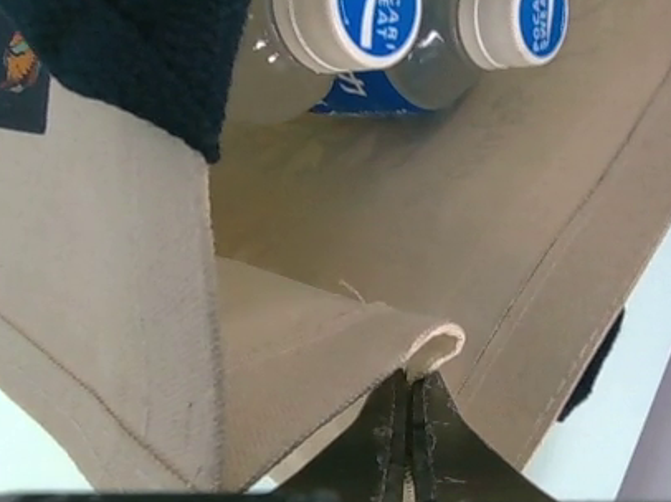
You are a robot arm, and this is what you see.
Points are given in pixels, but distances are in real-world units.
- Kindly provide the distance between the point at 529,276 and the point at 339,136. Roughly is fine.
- 12 cm
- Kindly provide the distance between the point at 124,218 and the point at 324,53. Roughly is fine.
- 8 cm
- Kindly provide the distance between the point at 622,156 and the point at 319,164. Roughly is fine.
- 12 cm
